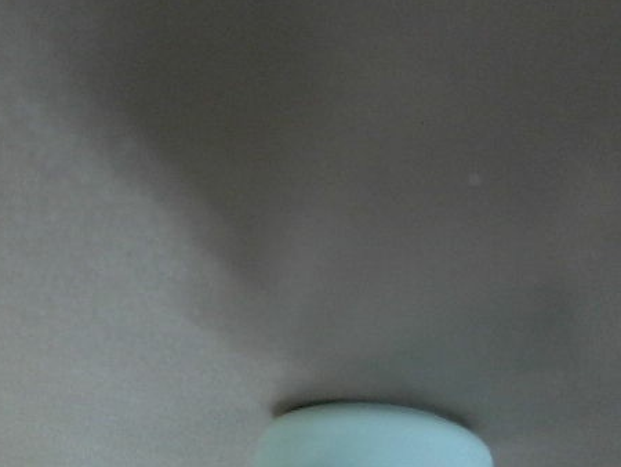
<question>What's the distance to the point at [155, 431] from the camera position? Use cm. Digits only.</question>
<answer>18.6</answer>
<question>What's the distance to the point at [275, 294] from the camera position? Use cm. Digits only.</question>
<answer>10.0</answer>
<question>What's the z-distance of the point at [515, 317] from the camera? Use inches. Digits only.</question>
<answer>3.9</answer>
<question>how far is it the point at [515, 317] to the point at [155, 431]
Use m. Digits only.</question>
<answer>0.125</answer>
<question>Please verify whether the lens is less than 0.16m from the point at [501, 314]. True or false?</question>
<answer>true</answer>
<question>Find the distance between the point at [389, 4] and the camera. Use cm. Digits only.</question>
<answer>5.3</answer>
